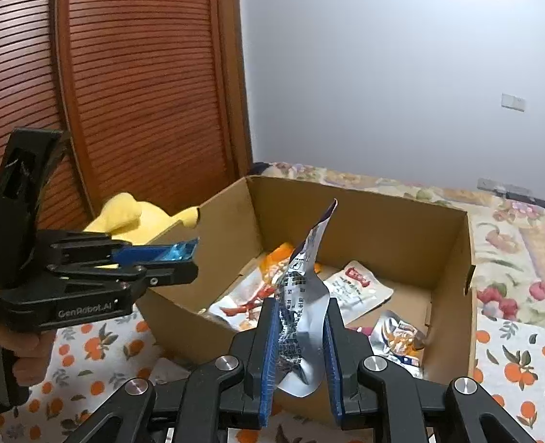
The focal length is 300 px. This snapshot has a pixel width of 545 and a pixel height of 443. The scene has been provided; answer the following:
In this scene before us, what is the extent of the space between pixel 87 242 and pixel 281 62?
2.140m

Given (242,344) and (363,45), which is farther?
(363,45)

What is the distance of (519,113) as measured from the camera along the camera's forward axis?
4.311ft

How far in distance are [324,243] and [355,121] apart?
1.776m

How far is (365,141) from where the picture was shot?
1.985m

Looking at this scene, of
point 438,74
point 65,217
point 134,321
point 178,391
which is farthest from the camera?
point 438,74

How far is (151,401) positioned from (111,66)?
981 millimetres

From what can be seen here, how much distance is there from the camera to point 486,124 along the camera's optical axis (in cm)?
148.0

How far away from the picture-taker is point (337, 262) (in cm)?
41.1

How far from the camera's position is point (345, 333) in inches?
3.67

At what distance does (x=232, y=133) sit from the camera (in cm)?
134.0

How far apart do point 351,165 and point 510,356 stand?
2.006 meters

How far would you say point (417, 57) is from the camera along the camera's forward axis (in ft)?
4.965

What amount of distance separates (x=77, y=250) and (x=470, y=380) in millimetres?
246

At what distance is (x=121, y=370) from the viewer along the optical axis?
0.288 m

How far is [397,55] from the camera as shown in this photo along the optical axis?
1574 millimetres

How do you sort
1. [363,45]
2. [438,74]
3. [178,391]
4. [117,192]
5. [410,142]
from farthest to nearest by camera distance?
[410,142]
[363,45]
[438,74]
[117,192]
[178,391]

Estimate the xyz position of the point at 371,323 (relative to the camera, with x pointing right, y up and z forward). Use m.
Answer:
(0.115, -0.120, 0.321)

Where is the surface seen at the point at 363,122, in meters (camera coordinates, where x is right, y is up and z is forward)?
(0.622, 0.693, 1.917)

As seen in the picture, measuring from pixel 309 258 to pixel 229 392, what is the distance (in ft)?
0.243

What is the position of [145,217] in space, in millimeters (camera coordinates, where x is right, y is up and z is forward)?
(-342, 12, 746)

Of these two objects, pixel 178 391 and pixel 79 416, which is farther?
pixel 79 416

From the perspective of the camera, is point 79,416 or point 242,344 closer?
point 242,344
